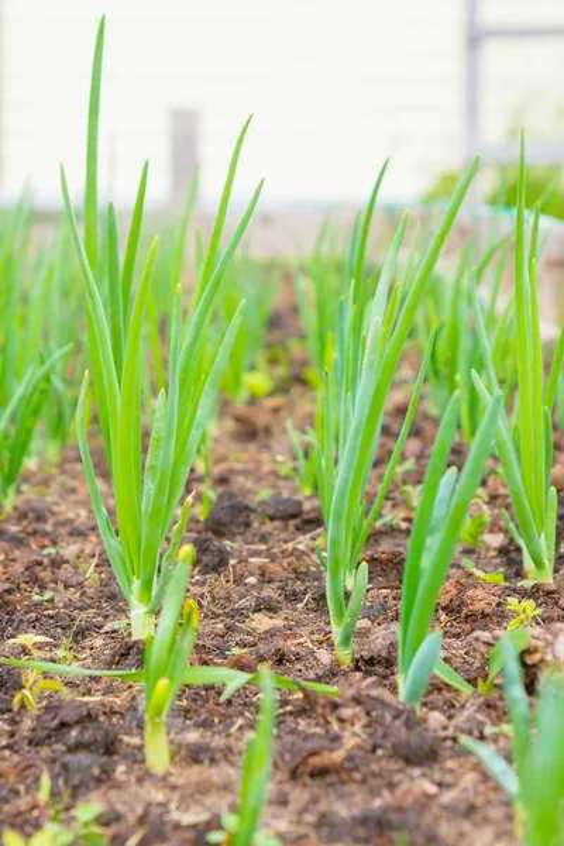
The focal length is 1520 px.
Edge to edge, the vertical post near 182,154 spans 0.08 m.
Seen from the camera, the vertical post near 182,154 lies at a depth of 4.46 m.
